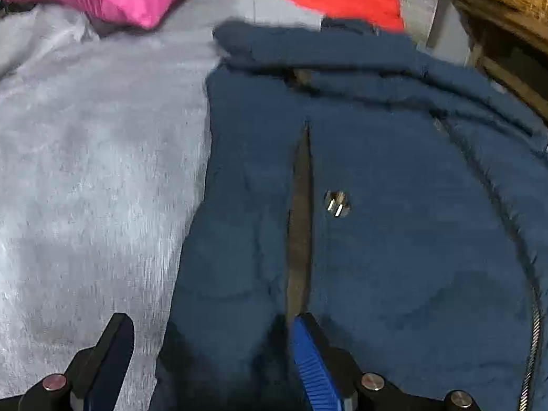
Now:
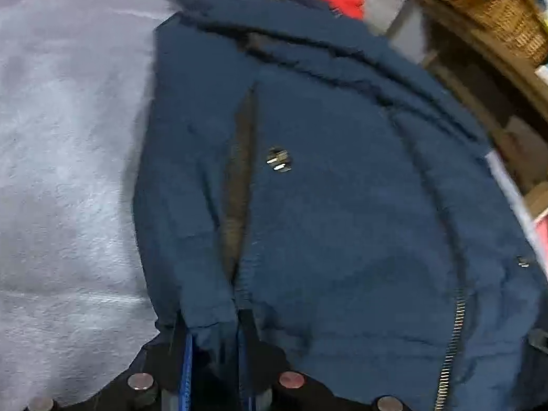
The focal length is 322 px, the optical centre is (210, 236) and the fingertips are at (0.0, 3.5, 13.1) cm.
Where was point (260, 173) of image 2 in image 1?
[320, 219]
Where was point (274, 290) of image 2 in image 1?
[343, 334]
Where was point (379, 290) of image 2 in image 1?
[450, 317]
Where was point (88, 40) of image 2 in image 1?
[140, 99]
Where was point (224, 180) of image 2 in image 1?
[285, 230]
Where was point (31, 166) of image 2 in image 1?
[101, 229]
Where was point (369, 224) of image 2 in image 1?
[435, 249]
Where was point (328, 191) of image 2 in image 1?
[390, 223]
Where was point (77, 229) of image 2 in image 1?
[150, 287]
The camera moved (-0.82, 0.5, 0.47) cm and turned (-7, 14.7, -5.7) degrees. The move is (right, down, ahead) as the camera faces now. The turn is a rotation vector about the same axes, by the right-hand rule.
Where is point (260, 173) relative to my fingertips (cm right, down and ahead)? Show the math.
Match in image 1: (320, 219)
Lens distortion: too large to triangulate
Depth ~ 15.7 cm
Right of the camera = (x - centre x) * depth / focal length = (260 - 210) * 15.7 / 322 = 2.4 cm
Down from the camera = (y - centre y) * depth / focal length = (173 - 236) * 15.7 / 322 = -3.1 cm
Offset = (right, down, depth) - fingertips = (2.4, -3.1, 15.7) - (0.0, 3.5, 13.1) = (2.4, -6.6, 2.6) cm
Between the fingers? no
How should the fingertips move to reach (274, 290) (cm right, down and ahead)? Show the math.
Match in image 1: (343, 334)
Lens distortion: too large to triangulate
Depth ~ 13.3 cm
Right of the camera = (x - centre x) * depth / focal length = (274 - 210) * 13.3 / 322 = 2.6 cm
Down from the camera = (y - centre y) * depth / focal length = (290 - 236) * 13.3 / 322 = 2.2 cm
Offset = (right, down, depth) - fingertips = (2.6, 2.2, 13.3) - (0.0, 3.5, 13.1) = (2.6, -1.3, 0.2) cm
Between the fingers? maybe
